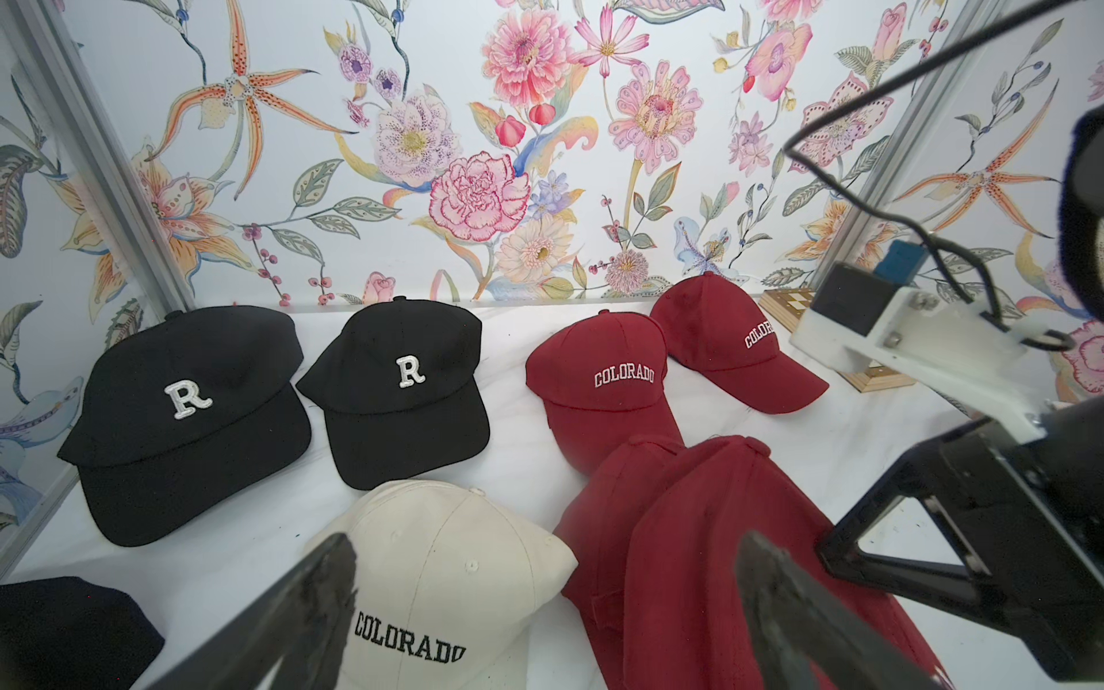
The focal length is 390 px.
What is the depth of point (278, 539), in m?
0.340
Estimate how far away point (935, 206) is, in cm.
67.8
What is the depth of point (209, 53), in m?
0.439
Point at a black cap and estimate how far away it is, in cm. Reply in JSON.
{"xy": [388, 382], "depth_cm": 42.3}
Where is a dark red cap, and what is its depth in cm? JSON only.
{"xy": [687, 640], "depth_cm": 19.8}
